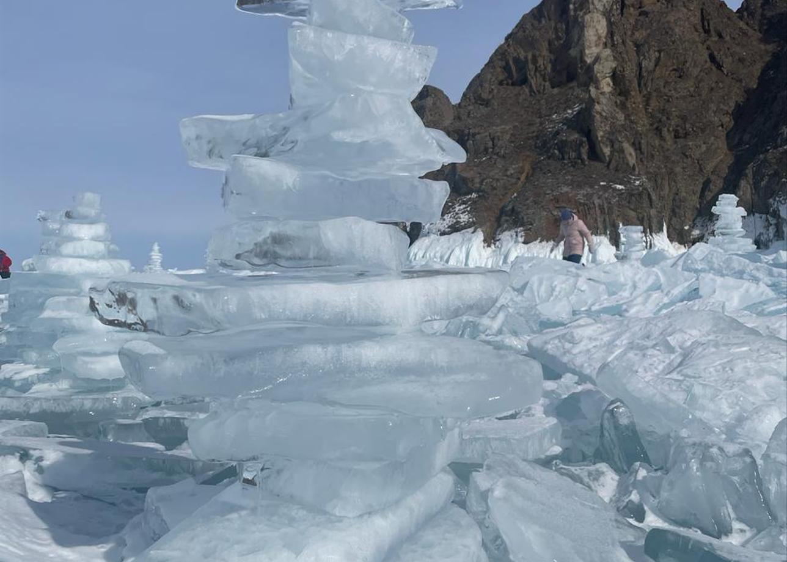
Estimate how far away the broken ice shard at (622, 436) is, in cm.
310.5
